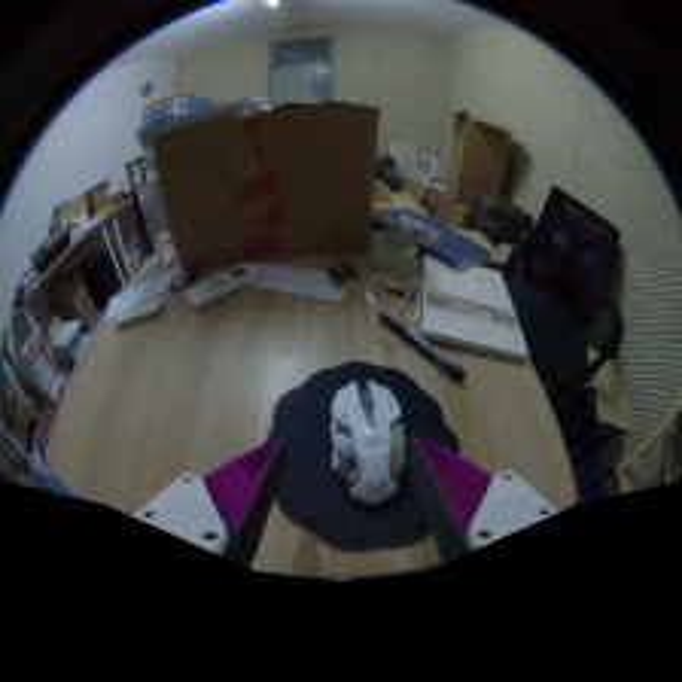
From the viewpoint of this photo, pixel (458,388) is 30.3 cm away.
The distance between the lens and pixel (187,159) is 32.4 cm.
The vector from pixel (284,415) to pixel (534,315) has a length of 101.5 cm.
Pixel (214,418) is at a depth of 26.9 cm.
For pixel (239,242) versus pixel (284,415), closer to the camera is pixel (284,415).
